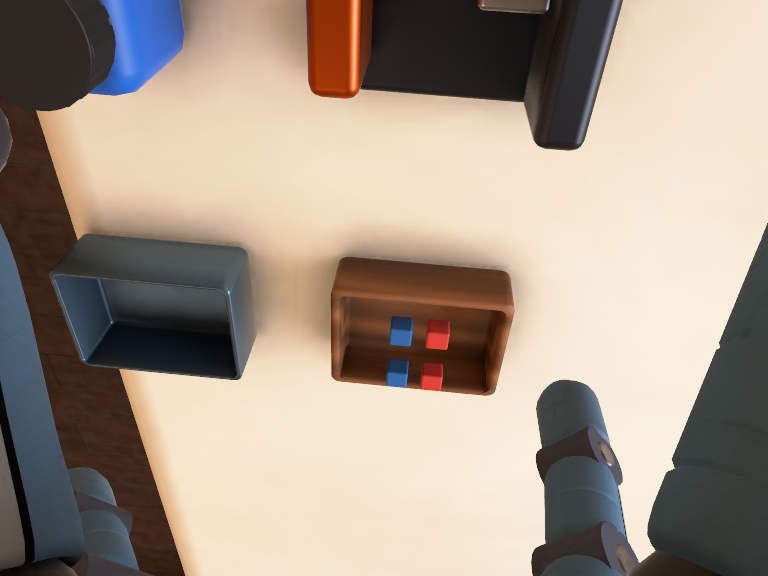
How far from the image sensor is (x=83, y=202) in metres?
0.519

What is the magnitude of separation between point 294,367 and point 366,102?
0.293m

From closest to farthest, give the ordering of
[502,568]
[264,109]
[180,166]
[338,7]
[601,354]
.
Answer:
[338,7], [264,109], [180,166], [601,354], [502,568]

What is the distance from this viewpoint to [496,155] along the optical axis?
455 mm

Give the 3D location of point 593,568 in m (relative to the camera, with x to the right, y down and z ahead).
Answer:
(0.041, 0.056, 0.119)

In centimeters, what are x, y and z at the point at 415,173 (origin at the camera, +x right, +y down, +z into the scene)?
(2.5, -9.0, 47.0)

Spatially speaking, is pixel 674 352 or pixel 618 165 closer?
pixel 618 165

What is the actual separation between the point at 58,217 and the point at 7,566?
65.15 inches

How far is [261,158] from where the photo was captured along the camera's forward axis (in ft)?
1.552

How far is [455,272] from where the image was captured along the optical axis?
1.677 feet

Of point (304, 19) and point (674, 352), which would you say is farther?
point (674, 352)

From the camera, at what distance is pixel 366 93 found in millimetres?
434

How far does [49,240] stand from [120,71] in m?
1.390

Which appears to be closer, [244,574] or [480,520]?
[480,520]

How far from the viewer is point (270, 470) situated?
28.89 inches

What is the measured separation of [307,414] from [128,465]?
69.19 inches

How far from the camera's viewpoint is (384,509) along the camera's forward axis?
0.766 metres

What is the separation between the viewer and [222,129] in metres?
0.461

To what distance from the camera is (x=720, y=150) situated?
438mm

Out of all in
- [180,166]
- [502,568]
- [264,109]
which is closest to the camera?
[264,109]

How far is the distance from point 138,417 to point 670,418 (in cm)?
59.4

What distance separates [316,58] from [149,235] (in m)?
0.278

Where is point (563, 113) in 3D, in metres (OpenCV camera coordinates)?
(0.098, -0.096, 0.329)
